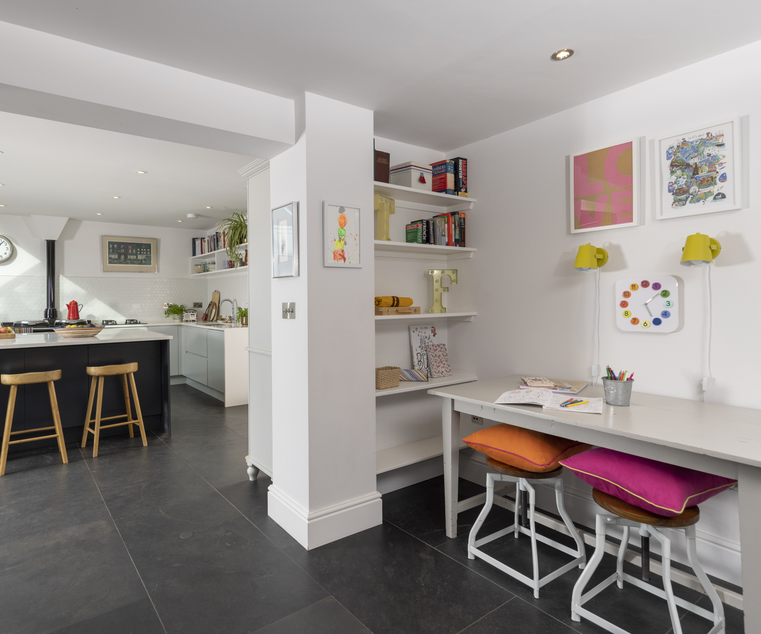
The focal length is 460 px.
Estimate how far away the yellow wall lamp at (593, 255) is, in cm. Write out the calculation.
Edge pixels: (576, 257), (608, 257)
Actual size ≈ 17.7 cm
Size in pixels = 608 - 576 = 32 px
Depth = focal length × actual size / size in pixels = 460 × 17.7 / 32 = 254.4 cm
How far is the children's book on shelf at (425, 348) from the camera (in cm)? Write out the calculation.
Edge pixels: (424, 324), (433, 377)
Actual size ≈ 40.2 cm
Size in pixels = √((433 - 424)² + (377 - 324)²) = 54 px
Depth = focal length × actual size / size in pixels = 460 × 40.2 / 54 = 342.4 cm
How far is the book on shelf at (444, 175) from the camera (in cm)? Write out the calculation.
Edge pixels: (443, 160), (443, 192)
Actual size ≈ 23.2 cm
Size in pixels = 192 - 160 = 32 px
Depth = focal length × actual size / size in pixels = 460 × 23.2 / 32 = 333.5 cm
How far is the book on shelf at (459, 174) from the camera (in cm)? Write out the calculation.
Edge pixels: (459, 157), (460, 195)
Actual size ≈ 28.1 cm
Size in pixels = √((460 - 459)² + (195 - 157)²) = 38 px
Depth = focal length × actual size / size in pixels = 460 × 28.1 / 38 = 340.2 cm
